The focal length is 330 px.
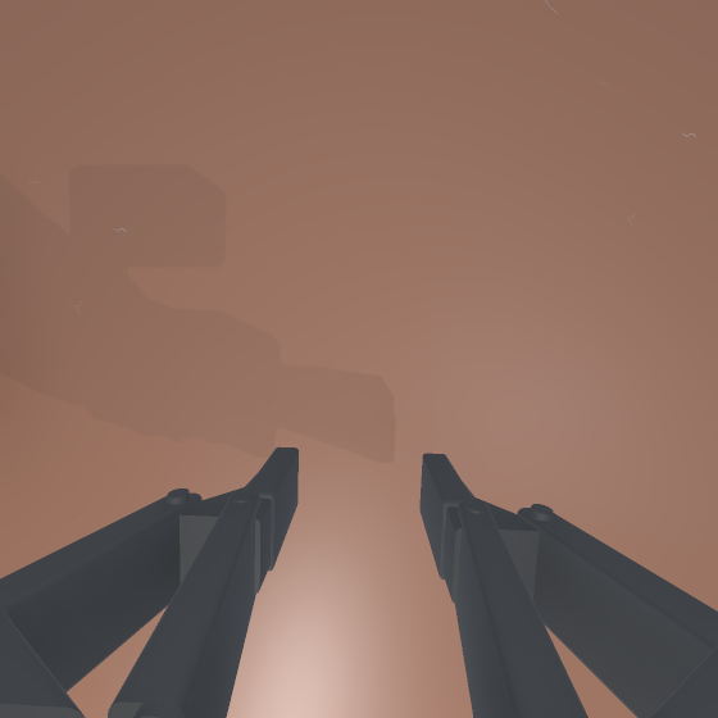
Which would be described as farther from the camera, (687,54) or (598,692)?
(598,692)

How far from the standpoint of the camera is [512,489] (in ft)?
0.46

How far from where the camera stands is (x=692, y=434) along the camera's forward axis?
0.14 metres

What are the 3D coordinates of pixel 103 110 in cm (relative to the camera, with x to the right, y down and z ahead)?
(-10.0, -9.7, 13.0)

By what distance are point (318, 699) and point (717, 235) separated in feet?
0.85

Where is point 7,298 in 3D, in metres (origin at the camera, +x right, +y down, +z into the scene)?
(-0.146, -0.025, 0.138)

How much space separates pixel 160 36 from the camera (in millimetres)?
127

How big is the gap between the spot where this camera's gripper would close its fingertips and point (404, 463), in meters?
0.03

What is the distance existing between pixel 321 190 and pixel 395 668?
0.688 ft

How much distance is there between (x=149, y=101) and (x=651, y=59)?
192 mm

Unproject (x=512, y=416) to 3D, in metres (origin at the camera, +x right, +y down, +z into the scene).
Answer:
(0.064, 0.024, 0.139)

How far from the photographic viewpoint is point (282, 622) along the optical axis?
14.9 cm

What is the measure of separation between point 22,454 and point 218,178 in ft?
0.47

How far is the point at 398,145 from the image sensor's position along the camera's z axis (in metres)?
0.13

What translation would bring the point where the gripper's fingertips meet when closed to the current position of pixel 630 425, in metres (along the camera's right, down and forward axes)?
(0.112, -0.014, 0.024)

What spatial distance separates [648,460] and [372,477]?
0.12 meters

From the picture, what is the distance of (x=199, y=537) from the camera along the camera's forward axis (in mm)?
75

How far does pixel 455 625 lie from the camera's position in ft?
0.48

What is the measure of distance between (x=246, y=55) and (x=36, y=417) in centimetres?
17.1

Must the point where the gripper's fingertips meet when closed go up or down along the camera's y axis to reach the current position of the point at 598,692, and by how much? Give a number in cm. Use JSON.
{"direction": "down", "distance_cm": 10.9}

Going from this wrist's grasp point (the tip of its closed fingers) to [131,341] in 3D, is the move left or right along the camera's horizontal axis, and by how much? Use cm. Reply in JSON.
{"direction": "left", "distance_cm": 9.5}

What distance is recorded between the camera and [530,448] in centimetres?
14.0

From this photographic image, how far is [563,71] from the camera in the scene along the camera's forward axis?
0.13 m
